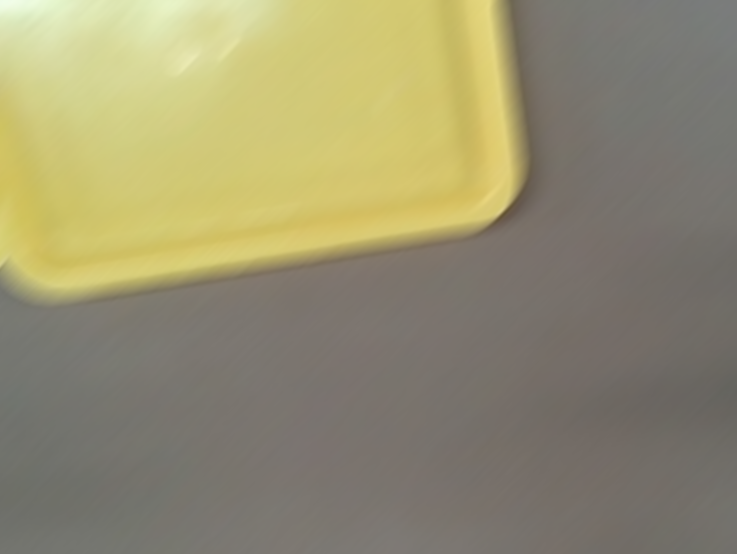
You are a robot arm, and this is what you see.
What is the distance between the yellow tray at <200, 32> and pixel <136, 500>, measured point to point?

32.4 centimeters

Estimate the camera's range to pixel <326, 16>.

55.5 centimeters

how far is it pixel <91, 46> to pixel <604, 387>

39.7 centimeters

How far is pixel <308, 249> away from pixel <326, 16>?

14.3 centimeters

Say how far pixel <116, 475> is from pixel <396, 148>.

30.4 centimeters

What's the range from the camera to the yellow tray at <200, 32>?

56.2 centimeters

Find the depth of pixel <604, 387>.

59.1 centimeters

